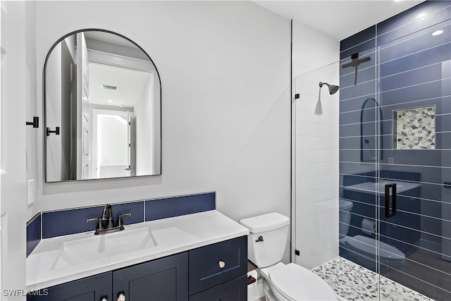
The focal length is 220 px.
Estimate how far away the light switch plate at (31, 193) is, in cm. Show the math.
Edges: (31, 179), (31, 204)
Real size ≈ 12.4 cm
Apparent size = 204 - 179 = 25 px
Depth = focal length · real size / apparent size = 220 · 12.4 / 25 = 109.1 cm
